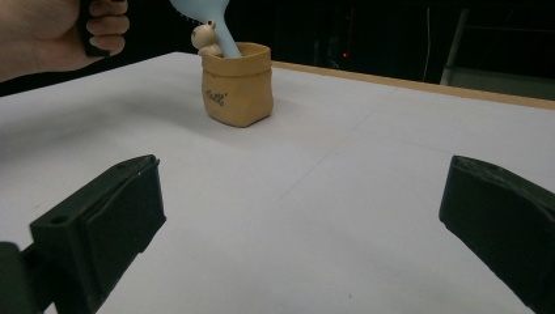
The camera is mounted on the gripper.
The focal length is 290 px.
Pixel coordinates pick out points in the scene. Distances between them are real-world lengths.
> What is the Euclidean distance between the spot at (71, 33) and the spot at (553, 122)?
The distance is about 49.9 cm.
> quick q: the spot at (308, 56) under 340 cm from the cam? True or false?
true
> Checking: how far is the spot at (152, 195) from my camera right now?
It's 8.2 cm away.
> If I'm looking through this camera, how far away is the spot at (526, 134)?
27.2 cm, roughly.
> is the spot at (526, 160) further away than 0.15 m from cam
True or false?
true
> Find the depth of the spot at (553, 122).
28.8 cm or so.
